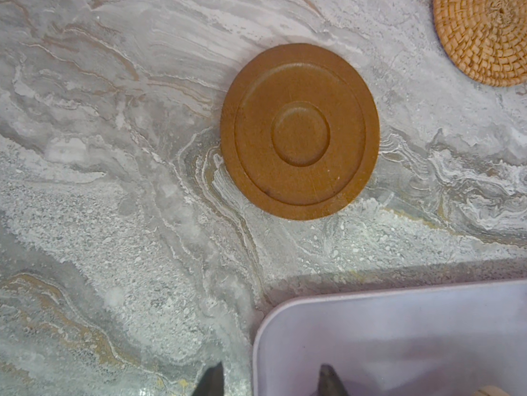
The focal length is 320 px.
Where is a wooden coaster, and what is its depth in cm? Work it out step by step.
Location: (297, 114)
Endpoints: (221, 132), (379, 132)
Apparent size = 379 − 221 = 158 px
Actual size ≈ 10.7 cm
Depth = focal length × actual size ÷ apparent size = 320 × 10.7 ÷ 158 = 21.7 cm
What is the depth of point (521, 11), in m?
0.240
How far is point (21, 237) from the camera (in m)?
0.199
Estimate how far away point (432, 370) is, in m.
0.237
